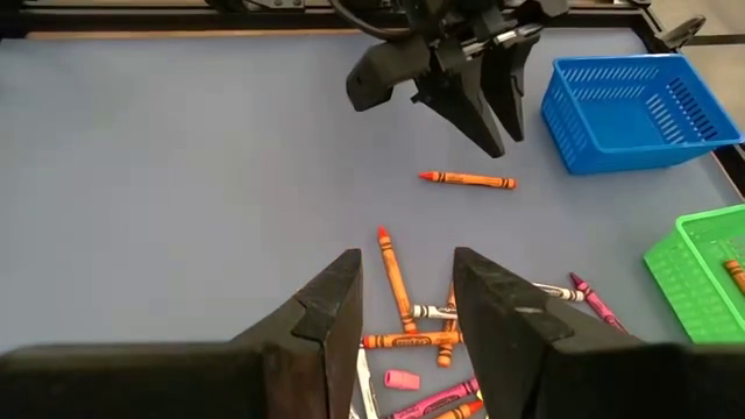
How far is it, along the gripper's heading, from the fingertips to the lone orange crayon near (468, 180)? 24.3 cm
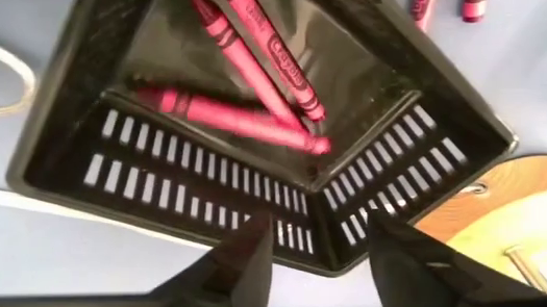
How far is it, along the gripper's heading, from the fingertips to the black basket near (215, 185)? 5.3 cm
